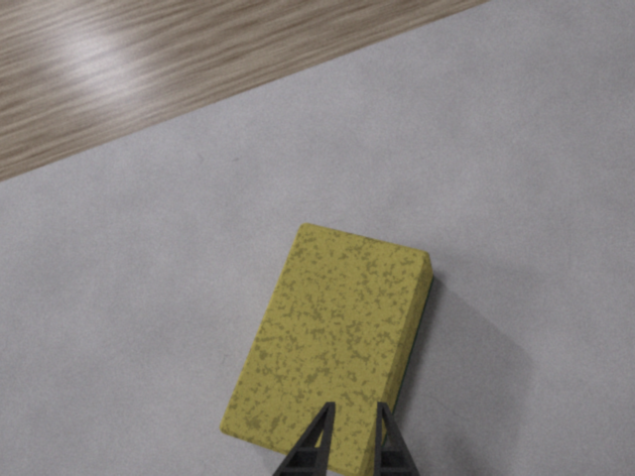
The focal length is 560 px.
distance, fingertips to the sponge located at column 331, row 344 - 64mm
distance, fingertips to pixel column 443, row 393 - 88mm
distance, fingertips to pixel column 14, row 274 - 248mm
